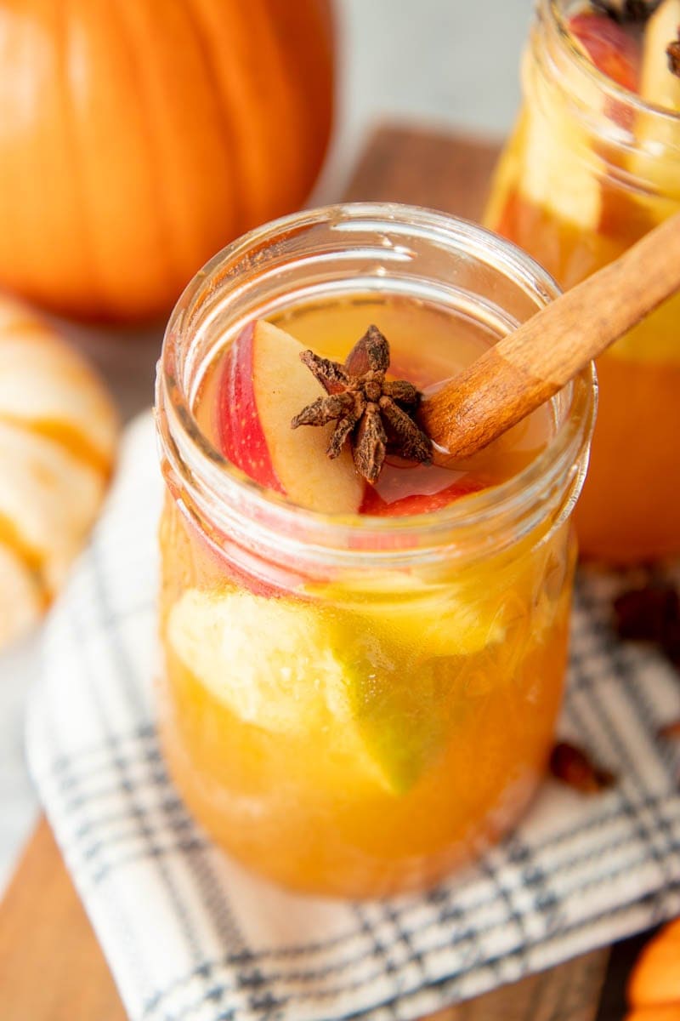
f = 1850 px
Physically, the glass mason jar located at (361, 613) is about 139mm in length.
For the apple slice with red skin located at (269, 419), the width is 23mm.
From the image, the width of the mason jar rim located at (348, 527) is estimated at 81mm.
The span of the scattered star anise located at (366, 407) from edge to edge is 28mm.
Seen from the camera, the scattered star anise located at (366, 407) lies at a depth of 364mm.
Side to side, the width of the glass mason jar located at (361, 613) is about 83mm.
The camera is separated from the apple slice with red skin located at (269, 419) by 360mm.
